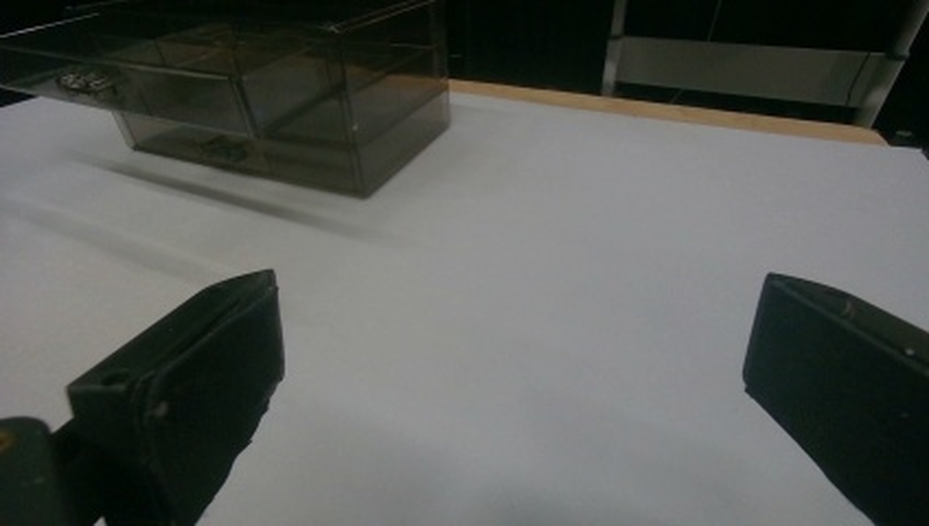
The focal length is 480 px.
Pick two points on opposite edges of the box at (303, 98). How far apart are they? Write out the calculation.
Actual span ≈ 23.7 cm
Edges: (71, 101), (446, 97)
Span in pixels = √((446 − 71)² + (101 − 97)²) = 375 px
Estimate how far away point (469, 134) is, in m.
0.393
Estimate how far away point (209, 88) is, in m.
0.225
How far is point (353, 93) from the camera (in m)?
0.277
